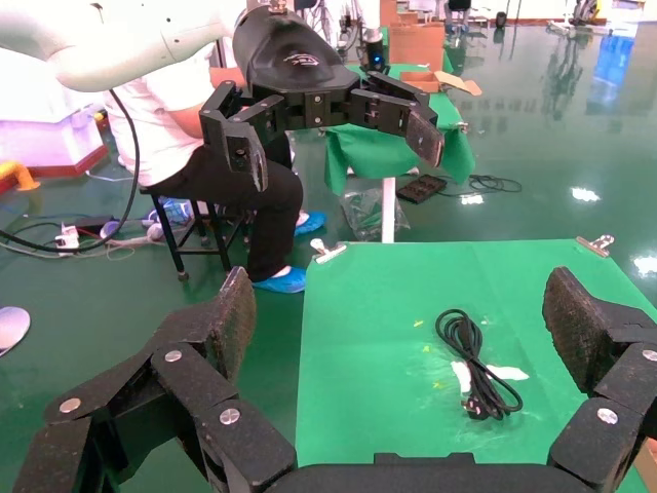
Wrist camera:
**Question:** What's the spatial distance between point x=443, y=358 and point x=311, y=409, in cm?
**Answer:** 20.3cm.

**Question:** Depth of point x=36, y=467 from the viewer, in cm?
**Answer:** 7.6cm.

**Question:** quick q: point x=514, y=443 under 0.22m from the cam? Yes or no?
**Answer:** No.

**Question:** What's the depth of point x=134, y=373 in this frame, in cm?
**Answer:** 9.9cm.

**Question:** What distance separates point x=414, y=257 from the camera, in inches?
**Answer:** 33.7in.

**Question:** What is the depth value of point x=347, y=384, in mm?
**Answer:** 614mm.

